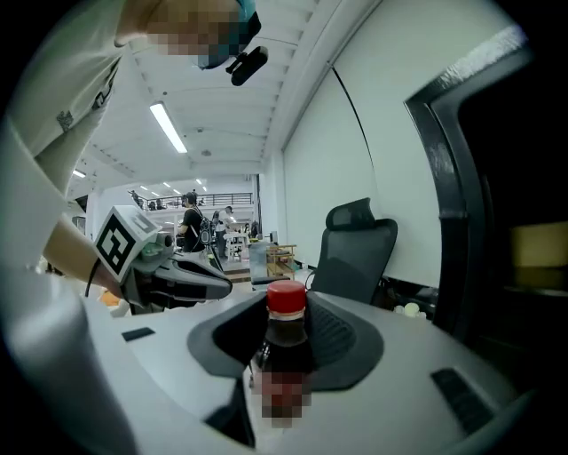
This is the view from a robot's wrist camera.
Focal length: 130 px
Of the spot at (344, 232) and the spot at (282, 235), the lower depth value goes to the spot at (344, 232).
Between the spot at (396, 144) and the spot at (279, 201), the one more in the foreground is the spot at (396, 144).
The spot at (378, 272) sits 0.50 m from the camera.
